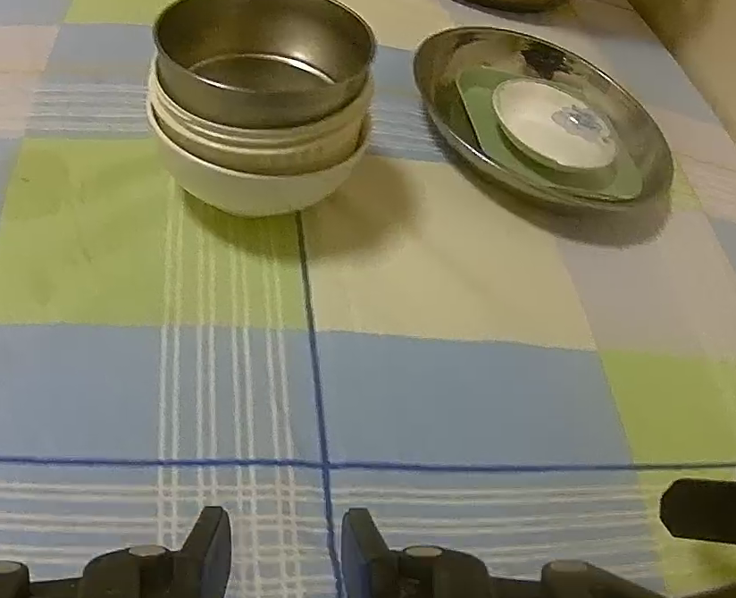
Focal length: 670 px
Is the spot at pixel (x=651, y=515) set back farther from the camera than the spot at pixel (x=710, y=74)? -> no
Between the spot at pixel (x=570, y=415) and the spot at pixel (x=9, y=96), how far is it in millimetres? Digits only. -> 417
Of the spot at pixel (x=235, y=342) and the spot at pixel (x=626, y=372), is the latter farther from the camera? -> yes
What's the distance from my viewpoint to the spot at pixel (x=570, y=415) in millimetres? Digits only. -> 353
